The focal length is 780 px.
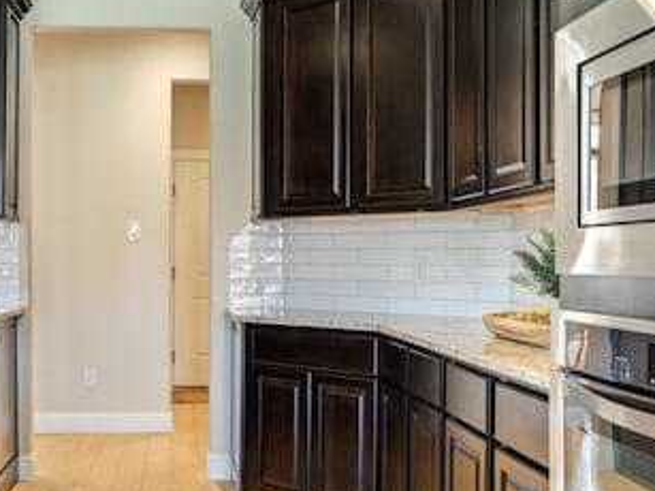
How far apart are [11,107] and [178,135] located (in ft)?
9.22

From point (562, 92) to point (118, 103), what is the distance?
4111 millimetres

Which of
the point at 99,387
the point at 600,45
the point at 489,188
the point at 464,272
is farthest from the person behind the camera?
the point at 99,387

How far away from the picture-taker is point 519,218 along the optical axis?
11.0ft

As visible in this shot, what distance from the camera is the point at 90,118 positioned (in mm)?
5045

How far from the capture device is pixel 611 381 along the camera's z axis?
1261 millimetres

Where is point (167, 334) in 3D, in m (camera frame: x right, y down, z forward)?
(-1.08, 0.60, 5.14)

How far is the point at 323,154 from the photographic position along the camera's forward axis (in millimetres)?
3498

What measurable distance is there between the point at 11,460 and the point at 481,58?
2832 mm

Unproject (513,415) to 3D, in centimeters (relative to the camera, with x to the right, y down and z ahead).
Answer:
(43, 40, 194)

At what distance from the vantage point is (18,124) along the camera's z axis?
3.81 meters

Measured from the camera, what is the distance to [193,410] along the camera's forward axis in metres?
5.76

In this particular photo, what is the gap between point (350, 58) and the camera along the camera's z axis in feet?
11.3

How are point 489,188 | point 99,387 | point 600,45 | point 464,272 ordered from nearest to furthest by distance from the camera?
1. point 600,45
2. point 489,188
3. point 464,272
4. point 99,387

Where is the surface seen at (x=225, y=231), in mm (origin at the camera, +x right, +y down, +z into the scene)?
(-537, -72, 4025)

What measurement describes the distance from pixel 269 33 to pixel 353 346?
5.09 ft

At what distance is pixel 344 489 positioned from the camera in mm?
3146

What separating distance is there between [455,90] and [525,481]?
63.9 inches

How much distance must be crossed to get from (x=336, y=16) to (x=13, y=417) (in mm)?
2475

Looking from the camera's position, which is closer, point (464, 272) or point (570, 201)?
point (570, 201)

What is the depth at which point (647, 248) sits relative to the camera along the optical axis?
117 cm
